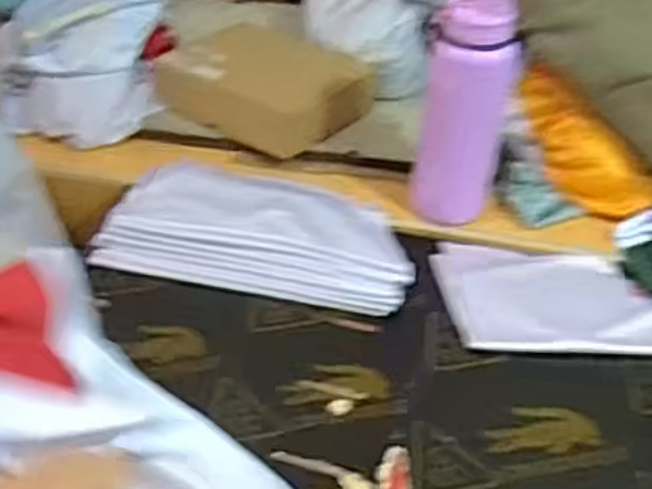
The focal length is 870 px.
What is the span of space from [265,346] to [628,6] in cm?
58.2

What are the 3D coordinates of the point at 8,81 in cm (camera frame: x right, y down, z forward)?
(-49.7, -25.6, 128.7)

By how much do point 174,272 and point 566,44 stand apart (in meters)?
0.559

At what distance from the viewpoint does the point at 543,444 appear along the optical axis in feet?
2.941

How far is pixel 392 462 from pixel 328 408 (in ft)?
0.279

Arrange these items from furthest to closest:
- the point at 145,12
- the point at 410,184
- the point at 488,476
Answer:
the point at 145,12 > the point at 410,184 > the point at 488,476

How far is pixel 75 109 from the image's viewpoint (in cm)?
123.4

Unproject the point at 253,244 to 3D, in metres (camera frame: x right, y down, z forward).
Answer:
(-0.093, 0.000, 1.083)

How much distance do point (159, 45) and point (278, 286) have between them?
1.645 ft

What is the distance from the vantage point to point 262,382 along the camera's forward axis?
3.035ft

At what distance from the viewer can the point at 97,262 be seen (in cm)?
103.3

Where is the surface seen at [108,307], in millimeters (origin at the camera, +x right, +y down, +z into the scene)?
(-256, 75, 996)

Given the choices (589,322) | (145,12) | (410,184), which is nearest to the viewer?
(589,322)

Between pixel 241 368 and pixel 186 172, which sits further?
pixel 186 172

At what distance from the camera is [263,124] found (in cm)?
122.1

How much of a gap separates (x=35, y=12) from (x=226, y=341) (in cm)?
72.3

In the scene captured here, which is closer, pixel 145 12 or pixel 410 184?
pixel 410 184

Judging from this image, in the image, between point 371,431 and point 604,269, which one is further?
point 604,269

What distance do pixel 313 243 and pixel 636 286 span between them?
370 millimetres

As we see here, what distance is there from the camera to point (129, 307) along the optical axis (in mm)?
993

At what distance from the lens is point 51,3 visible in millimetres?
1326

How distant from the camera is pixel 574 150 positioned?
117.9 cm

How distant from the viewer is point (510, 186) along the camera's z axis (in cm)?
117.6
